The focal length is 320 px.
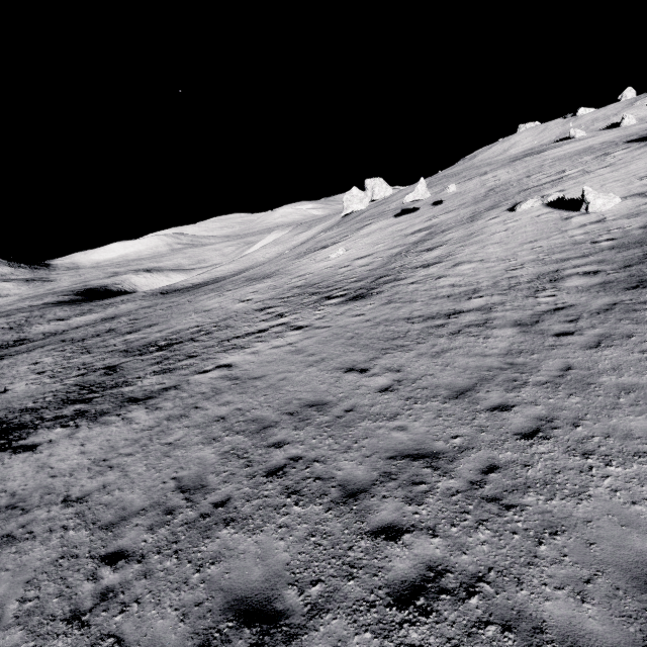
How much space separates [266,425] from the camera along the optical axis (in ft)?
33.2

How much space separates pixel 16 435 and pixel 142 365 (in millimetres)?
6631

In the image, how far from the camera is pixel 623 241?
14.5m

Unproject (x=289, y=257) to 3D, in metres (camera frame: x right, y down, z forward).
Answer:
(-4.96, -9.70, 47.38)

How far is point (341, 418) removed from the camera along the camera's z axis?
9352 mm

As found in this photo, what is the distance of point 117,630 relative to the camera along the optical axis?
5363 millimetres

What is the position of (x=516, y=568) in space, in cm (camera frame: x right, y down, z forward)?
(274, 349, 461)

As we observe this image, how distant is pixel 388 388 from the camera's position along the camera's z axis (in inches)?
397

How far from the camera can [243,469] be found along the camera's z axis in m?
8.41

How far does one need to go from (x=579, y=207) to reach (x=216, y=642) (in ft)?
84.3

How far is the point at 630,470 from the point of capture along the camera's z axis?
17.9 feet

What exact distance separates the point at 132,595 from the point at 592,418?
9545 millimetres

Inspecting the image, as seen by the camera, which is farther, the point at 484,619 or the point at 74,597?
the point at 74,597

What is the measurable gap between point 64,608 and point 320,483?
5.20m

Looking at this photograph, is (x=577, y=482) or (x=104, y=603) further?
(x=104, y=603)

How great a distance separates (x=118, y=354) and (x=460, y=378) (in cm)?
2507

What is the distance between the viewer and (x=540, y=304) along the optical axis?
39.6 ft

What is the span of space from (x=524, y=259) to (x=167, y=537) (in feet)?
60.9

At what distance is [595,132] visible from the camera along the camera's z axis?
67.2 meters

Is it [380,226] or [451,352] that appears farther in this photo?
[380,226]

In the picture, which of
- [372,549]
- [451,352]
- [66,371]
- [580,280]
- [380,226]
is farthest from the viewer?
[380,226]

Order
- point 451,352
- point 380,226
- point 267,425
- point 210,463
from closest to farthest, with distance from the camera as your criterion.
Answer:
point 210,463 → point 267,425 → point 451,352 → point 380,226

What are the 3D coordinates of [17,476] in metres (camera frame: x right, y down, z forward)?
(-10.54, 5.28, 11.15)
